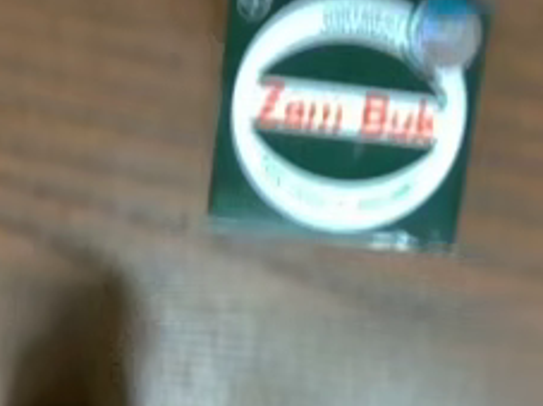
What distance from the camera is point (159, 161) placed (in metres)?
0.222

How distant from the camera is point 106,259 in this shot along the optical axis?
0.228 meters

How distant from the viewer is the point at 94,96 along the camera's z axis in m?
0.219

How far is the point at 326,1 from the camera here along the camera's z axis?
7.30 inches

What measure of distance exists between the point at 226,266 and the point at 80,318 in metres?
0.046

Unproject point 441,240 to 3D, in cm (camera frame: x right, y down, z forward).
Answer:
(4.4, 1.0, 19.7)

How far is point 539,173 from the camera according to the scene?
0.216 meters

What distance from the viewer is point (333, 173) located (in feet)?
0.627

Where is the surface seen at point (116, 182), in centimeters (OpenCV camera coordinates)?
(-4.4, -0.6, 22.4)

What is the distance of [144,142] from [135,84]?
0.053ft

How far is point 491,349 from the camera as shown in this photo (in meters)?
0.227

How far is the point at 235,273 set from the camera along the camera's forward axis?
0.227 m

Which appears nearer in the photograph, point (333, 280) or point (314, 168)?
point (314, 168)

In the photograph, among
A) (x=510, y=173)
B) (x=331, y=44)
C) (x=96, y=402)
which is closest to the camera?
(x=331, y=44)

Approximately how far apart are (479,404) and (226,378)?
0.252 feet

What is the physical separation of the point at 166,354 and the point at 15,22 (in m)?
0.103

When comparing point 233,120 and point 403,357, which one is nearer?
point 233,120

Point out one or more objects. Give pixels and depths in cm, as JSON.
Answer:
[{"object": "small dark-green square box", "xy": [350, 108], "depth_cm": 18.8}]
